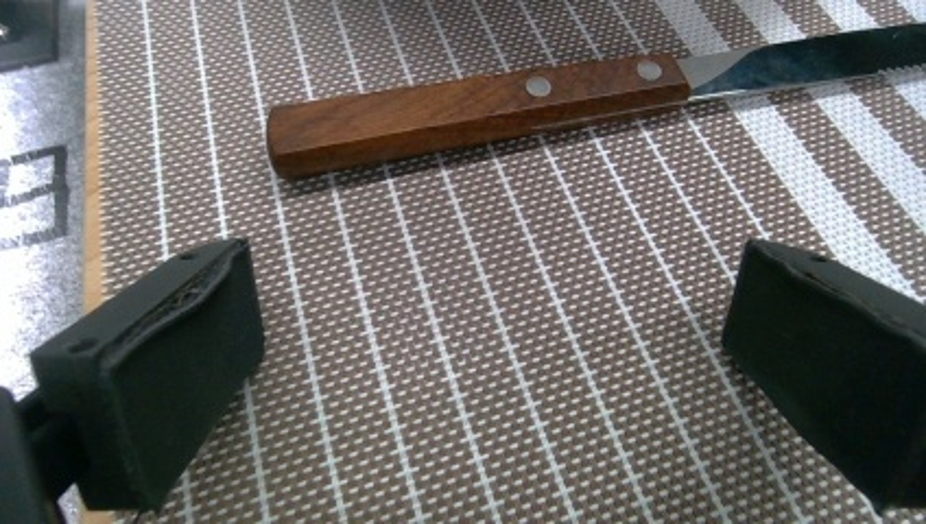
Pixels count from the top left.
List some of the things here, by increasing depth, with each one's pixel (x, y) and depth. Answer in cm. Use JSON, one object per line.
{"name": "brown woven placemat", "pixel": [529, 328], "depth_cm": 9.7}
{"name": "wooden handled knife", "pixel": [352, 129], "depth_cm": 10.4}

